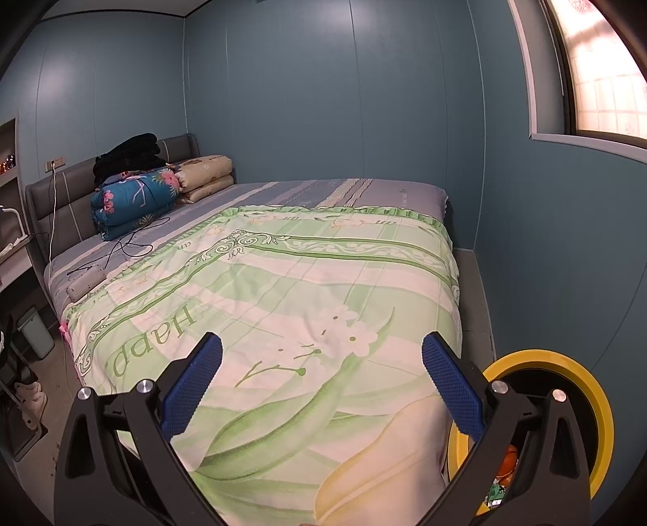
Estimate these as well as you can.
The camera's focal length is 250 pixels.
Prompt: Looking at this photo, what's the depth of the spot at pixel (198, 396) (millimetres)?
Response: 81 mm

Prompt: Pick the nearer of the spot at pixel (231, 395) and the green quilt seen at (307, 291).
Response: the spot at pixel (231, 395)

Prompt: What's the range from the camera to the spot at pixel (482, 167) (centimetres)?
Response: 132 cm

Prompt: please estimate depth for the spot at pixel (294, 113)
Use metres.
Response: 1.65 m

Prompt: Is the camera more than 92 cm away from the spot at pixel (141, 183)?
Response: yes

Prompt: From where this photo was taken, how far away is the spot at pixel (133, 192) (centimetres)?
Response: 116 cm

